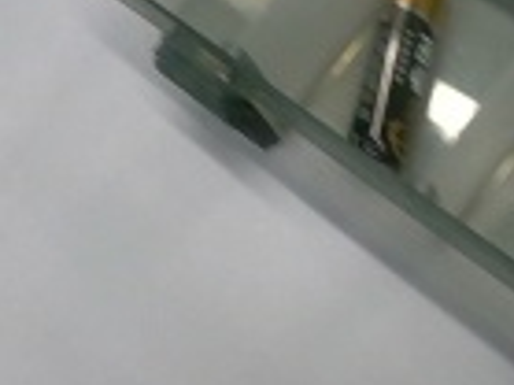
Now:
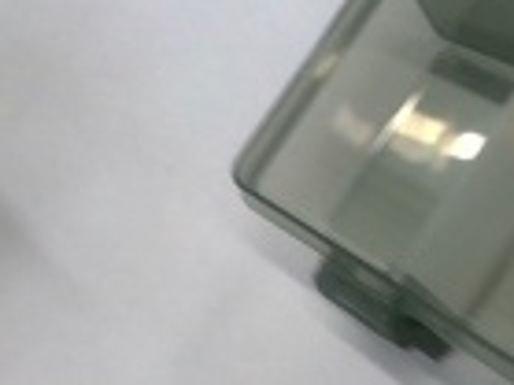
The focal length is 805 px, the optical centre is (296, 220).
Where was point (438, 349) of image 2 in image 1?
[267, 138]
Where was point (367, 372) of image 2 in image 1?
[199, 160]
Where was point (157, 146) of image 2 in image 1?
out of view
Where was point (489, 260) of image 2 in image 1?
[321, 59]
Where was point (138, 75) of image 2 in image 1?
out of view
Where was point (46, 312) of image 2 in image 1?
out of view
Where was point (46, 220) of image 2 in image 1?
out of view
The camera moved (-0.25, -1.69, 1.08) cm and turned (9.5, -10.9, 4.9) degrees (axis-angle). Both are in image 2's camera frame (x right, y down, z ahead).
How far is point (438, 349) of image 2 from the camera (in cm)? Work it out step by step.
Same point in image 1: (267, 138)
Lens distortion: small
With the camera's turn undone = (267, 138) rotated by (-9.5, 10.9, -4.9) degrees = (420, 268)
Shift in y = 268 - 349 = -81 px
Pixels from centre = 268 - 220 = 48 px
Depth = (focal length * move down - pixels from centre * move ahead) / shift = (805 * (-1.69) - 48 * 1.08) / (-81) = (-1360.45 - 51.84) / (-81) = -1412.29 / (-81) = 17.4 cm
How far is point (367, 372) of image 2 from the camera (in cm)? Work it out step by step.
Same point in image 1: (199, 160)
Lens distortion: small
With the camera's turn undone = (199, 160) rotated by (-9.5, 10.9, -4.9) degrees = (354, 296)
Shift in y = 296 - 372 = -76 px
Pixels from centre = 296 - 220 = 76 px
Depth = (focal length * move down - pixels from centre * move ahead) / shift = (805 * (-1.69) - 76 * 1.08) / (-76) = (-1360.45 - 82.08) / (-76) = -1442.53 / (-76) = 19.0 cm
